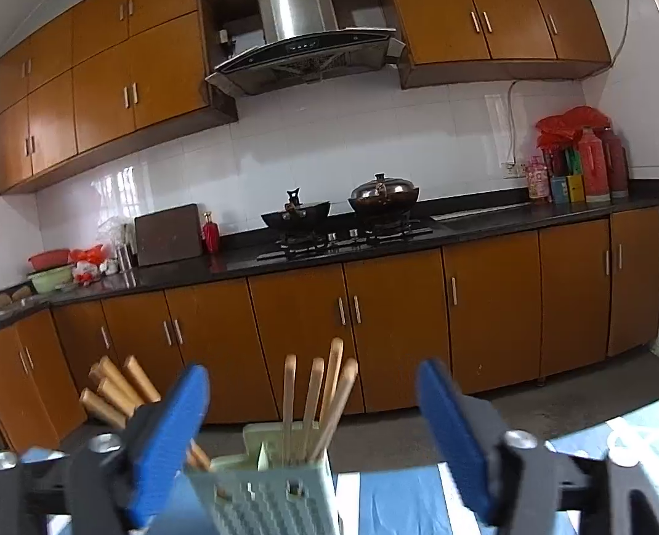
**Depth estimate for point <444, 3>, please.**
136 centimeters.

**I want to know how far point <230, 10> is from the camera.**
166 centimeters.

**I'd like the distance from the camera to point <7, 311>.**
142 centimeters.

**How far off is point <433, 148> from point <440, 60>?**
51 centimeters.

